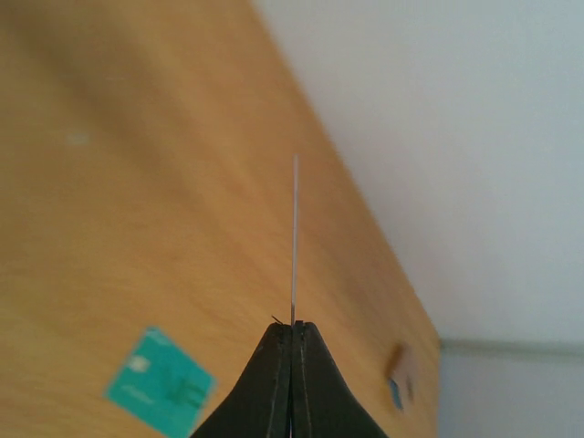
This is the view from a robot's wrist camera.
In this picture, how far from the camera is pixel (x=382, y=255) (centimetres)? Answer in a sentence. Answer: The z-distance from the camera to pixel (x=382, y=255) is 67 centimeters.
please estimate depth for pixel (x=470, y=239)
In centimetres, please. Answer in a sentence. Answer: From the viewpoint of this photo, pixel (x=470, y=239) is 65 centimeters away.
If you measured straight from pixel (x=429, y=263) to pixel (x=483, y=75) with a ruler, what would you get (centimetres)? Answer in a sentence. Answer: The vector from pixel (x=429, y=263) to pixel (x=483, y=75) has a length of 41 centimeters.
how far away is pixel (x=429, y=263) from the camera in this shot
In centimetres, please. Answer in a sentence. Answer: The depth at pixel (x=429, y=263) is 73 centimeters.
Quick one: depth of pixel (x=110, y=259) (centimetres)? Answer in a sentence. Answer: The range from the camera to pixel (x=110, y=259) is 24 centimeters.
